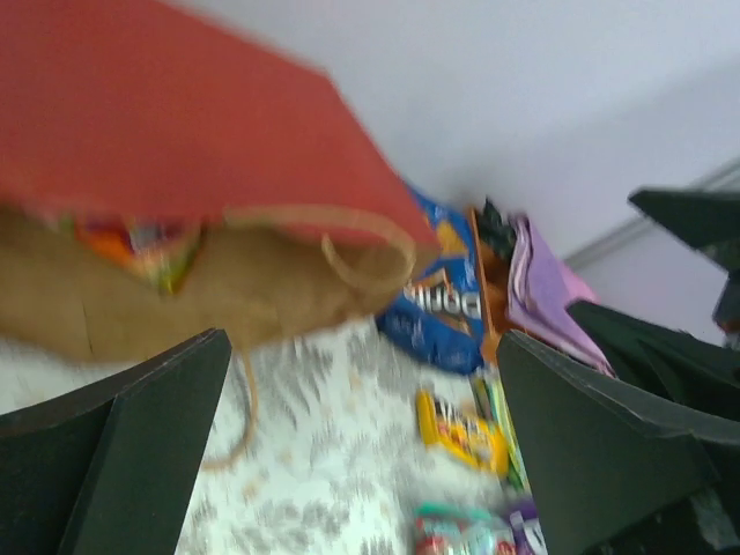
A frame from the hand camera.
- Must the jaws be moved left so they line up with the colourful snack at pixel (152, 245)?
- yes
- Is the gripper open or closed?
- The gripper is open.
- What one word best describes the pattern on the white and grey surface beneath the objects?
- Marbled
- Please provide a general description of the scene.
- A red and tan bag or box with a cord-like handle stands at the left, with a colourful packet visible against its tan part. Several brightly coloured packets, including blue and yellow ones, lie on a light, mottled surface to the right. Dark gripper fingers extend into the view, and a pale wall is visible behind the objects.
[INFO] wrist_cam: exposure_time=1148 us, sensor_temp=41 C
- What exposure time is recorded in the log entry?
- The recorded exposure time is 1148 us.
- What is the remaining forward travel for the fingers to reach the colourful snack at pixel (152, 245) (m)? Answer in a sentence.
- The approach-axis offset between the TCP and the colourful snack at pixel (152, 245) is 0.162 metres.
